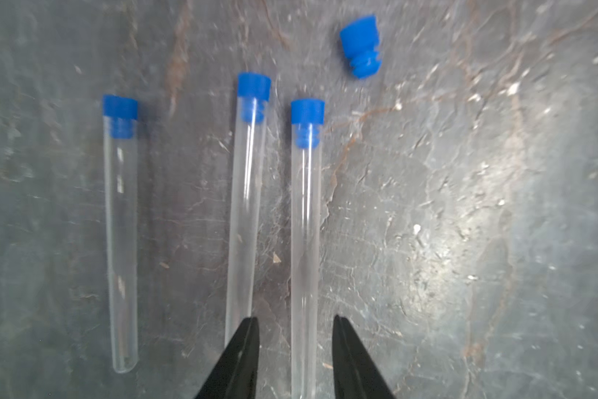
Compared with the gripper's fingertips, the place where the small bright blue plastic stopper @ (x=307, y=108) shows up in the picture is higher.
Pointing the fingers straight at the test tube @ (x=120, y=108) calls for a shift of 9.3 centimeters left and 6.7 centimeters up.
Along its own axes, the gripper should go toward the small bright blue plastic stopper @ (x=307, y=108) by 0.6 centimeters right and 7.0 centimeters up.
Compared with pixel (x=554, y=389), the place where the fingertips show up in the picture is higher.
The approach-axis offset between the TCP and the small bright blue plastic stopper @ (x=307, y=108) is 5.6 centimeters.
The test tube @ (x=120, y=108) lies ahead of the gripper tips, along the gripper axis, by 7.4 centimeters.
